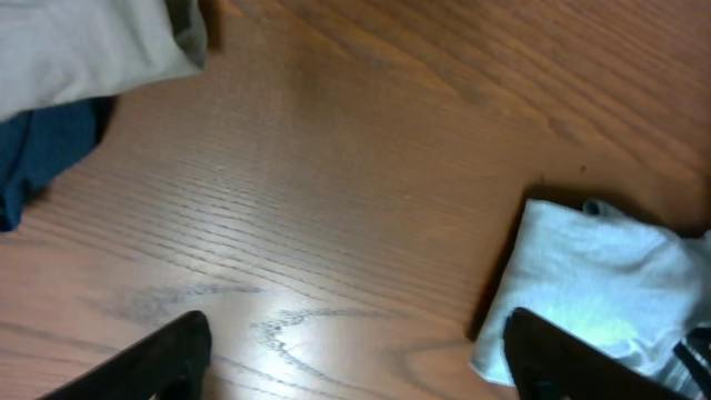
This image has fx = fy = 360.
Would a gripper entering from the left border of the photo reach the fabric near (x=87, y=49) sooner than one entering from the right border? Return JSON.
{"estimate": "yes"}
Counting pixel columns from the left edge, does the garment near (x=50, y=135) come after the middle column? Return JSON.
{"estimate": "no"}
